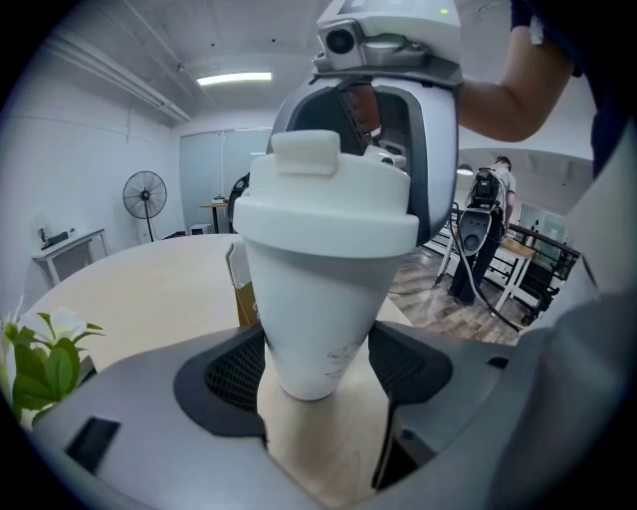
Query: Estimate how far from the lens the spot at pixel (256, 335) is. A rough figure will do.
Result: 7 centimetres from the camera.
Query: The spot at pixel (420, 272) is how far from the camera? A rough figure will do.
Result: About 210 centimetres from the camera.
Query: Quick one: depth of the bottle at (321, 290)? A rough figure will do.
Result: Depth: 5 centimetres.
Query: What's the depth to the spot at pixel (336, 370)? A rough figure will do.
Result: 8 centimetres or so.
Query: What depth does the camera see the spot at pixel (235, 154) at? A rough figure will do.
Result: Looks like 262 centimetres.
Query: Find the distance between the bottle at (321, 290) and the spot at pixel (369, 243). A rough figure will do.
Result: Roughly 2 centimetres in a straight line.
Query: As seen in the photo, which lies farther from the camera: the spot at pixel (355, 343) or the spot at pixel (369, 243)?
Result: I'd go with the spot at pixel (355, 343).
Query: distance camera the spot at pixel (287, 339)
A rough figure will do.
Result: That's 6 centimetres.
